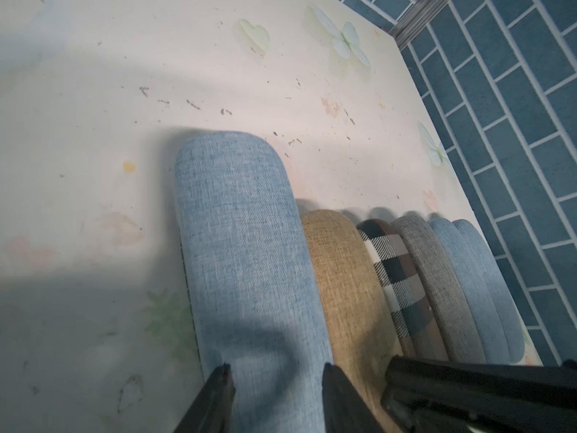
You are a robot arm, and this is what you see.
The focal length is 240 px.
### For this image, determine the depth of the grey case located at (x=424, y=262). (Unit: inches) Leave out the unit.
8.0

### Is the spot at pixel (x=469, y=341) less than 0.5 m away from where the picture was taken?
yes

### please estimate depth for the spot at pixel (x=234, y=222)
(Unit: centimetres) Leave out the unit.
11.4

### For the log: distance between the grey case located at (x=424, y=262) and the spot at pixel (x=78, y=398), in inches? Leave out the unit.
9.1

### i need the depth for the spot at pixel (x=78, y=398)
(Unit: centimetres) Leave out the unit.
8.8

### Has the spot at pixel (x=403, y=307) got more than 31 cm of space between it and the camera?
no

